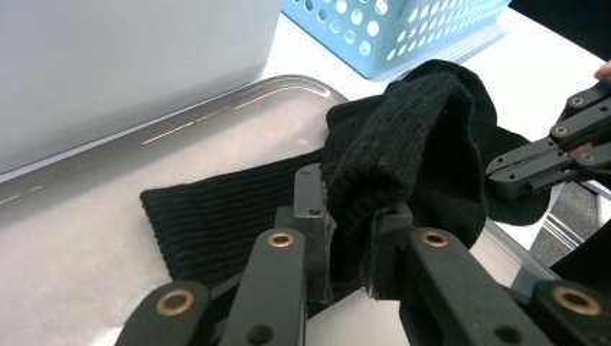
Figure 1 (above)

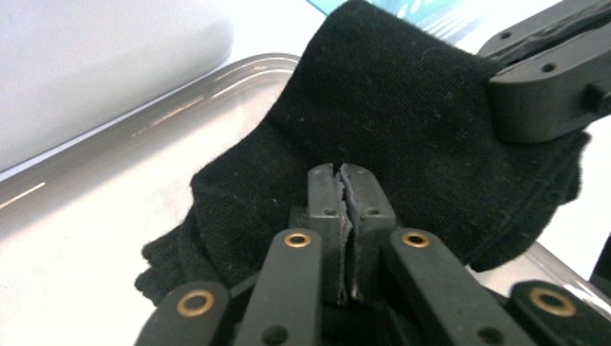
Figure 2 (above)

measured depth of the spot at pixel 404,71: 8.8 centimeters
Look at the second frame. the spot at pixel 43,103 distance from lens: 10.3 centimeters
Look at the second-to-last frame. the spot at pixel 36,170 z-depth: 13.2 centimeters
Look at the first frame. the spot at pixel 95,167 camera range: 14.0 centimeters
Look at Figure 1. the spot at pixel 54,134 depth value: 12.9 centimeters
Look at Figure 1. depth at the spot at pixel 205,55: 15.4 centimeters
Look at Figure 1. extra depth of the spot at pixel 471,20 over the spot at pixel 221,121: 13.1 centimeters
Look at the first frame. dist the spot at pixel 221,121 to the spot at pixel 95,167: 6.5 centimeters
